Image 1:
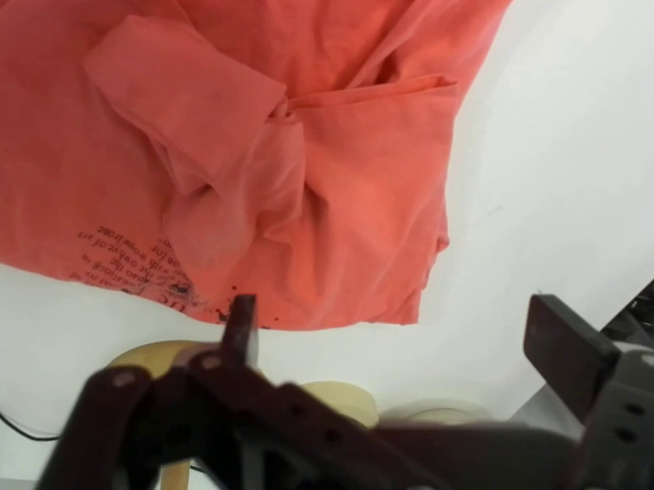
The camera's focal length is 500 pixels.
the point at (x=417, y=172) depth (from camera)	330 millimeters.
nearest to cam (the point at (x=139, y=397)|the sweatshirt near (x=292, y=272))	The point at (x=139, y=397).
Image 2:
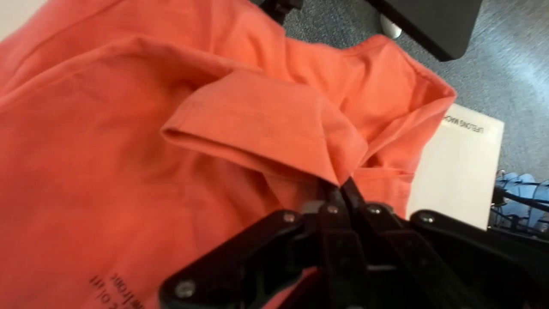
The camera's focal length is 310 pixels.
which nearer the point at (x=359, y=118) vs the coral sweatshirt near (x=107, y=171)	The coral sweatshirt near (x=107, y=171).
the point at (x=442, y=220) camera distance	118 millimeters.
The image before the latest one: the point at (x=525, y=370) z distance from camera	521 millimeters.
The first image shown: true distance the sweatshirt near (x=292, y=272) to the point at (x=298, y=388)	255 millimeters.
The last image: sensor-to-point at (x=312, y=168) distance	155 millimeters.
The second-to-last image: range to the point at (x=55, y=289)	379 millimeters.
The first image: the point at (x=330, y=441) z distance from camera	84 millimeters.
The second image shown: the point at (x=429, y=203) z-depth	317 millimeters.
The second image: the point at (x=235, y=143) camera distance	162 millimeters.
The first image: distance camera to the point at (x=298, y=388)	98 millimeters.
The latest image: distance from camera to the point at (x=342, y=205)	133 millimeters.
